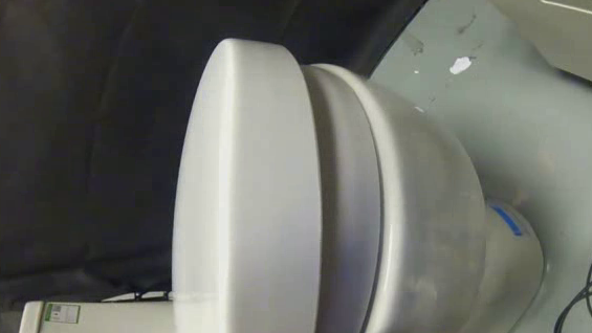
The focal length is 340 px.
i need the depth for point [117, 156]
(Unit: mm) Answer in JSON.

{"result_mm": 813}

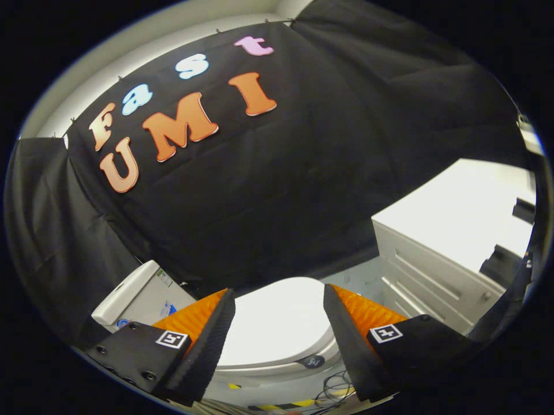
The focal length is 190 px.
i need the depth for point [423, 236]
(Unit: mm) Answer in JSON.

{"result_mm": 282}

